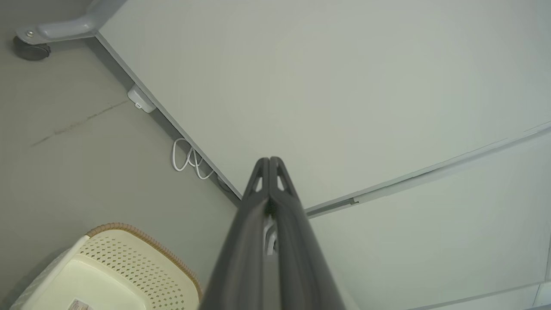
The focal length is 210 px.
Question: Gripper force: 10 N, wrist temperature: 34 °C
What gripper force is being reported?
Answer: 10 N

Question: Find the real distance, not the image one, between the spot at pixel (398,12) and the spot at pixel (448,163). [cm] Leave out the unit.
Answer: 56.9

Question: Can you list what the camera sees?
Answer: A basket, a white cord, a caster wheel, large white panels, grey floor and gripper fingers.

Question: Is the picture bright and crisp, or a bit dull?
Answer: It's a bit dull and hazy, with soft, muted colours.

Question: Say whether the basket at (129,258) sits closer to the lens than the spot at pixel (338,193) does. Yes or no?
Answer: yes

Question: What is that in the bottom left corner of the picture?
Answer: It's a cream-coloured plastic basket with small holes in it.

